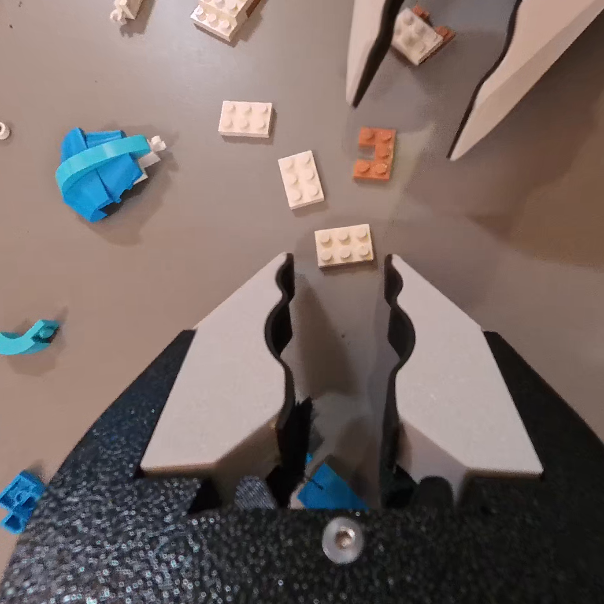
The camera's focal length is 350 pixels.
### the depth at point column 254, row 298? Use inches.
4.2

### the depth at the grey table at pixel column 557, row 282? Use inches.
5.4

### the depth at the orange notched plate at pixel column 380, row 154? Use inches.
6.1

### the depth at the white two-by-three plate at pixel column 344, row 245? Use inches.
6.1

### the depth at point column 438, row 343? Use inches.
3.4

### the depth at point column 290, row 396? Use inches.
3.0

